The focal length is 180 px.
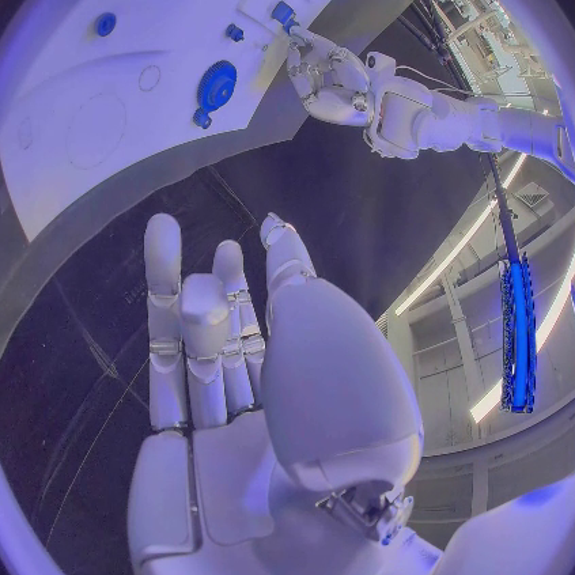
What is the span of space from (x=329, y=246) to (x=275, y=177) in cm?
44.6

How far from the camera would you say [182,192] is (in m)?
0.673

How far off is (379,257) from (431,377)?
230.0cm

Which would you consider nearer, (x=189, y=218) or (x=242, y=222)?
(x=189, y=218)

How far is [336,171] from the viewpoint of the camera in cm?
88.6

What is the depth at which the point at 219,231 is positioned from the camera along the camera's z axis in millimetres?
782

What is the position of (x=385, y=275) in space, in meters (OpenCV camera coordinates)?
(0.660, -0.071, 1.134)

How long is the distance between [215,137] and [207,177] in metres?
0.588

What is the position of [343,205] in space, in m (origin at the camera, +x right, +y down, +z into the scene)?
(0.312, -0.369, 0.966)

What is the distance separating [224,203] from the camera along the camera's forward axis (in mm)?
818

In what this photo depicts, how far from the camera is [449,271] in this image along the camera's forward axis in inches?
84.49

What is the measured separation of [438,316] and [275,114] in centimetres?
315.6

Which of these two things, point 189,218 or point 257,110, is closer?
point 257,110

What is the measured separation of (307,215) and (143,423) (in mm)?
1074

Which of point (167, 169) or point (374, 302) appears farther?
point (374, 302)

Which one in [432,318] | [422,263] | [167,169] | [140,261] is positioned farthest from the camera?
[432,318]

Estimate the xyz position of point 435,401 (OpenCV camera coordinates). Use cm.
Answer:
(217.0, 130.6, 193.9)

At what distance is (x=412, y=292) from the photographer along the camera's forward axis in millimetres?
2126

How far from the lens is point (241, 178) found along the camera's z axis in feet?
2.840

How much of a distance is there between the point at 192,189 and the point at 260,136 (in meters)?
0.440

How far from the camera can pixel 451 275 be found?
82.55 inches

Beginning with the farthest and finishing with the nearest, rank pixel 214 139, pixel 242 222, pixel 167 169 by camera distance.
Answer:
pixel 242 222
pixel 214 139
pixel 167 169

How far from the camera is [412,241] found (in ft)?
3.359
